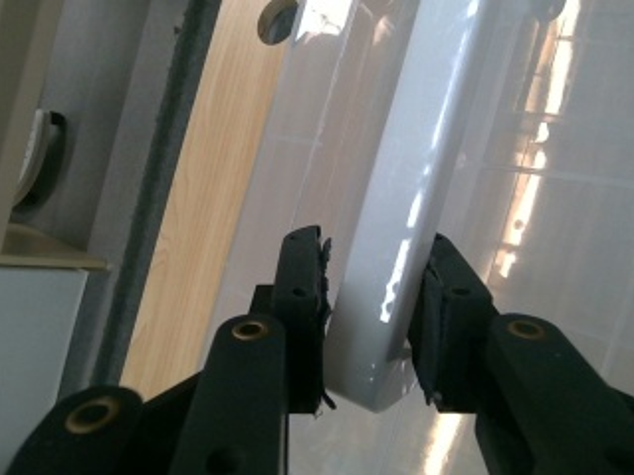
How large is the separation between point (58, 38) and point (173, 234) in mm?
1838

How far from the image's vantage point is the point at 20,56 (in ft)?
3.732

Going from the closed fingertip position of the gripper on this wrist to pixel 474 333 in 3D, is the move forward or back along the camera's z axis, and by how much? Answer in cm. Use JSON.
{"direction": "back", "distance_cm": 3.6}

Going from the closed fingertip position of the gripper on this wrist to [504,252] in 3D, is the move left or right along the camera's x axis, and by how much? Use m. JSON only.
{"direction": "right", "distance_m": 0.112}

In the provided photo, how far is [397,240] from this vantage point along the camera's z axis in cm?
8.7

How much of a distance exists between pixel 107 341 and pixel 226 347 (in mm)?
1541

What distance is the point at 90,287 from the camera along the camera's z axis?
1.408 m

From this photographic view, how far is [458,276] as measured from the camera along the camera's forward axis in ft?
0.275

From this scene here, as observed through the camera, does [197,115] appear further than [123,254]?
No

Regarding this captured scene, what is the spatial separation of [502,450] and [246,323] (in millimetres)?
45

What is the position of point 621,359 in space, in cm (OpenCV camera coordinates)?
(17.9, 7.2, 25.0)

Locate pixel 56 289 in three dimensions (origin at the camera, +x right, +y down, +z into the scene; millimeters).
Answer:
(-806, 163, 1324)

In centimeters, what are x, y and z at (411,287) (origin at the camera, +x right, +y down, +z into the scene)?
(1.9, 1.0, 8.8)

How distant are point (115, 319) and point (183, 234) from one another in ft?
3.697

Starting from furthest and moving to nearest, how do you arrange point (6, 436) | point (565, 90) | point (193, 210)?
1. point (6, 436)
2. point (193, 210)
3. point (565, 90)

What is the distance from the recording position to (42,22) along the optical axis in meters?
1.160

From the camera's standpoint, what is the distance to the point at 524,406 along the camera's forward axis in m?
0.056

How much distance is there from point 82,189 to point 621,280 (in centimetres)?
171.0

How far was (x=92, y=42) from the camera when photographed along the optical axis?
1.661 m

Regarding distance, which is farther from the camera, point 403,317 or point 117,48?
point 117,48

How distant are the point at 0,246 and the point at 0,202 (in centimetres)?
12.5

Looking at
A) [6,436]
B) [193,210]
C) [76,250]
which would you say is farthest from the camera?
[76,250]

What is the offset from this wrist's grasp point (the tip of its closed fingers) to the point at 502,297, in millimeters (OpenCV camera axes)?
(111, 32, 166)

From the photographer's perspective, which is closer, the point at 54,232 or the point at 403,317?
the point at 403,317

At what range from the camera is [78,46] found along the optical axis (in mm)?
1711

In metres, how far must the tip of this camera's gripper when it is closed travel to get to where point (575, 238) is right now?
0.215

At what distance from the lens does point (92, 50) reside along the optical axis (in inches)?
65.12
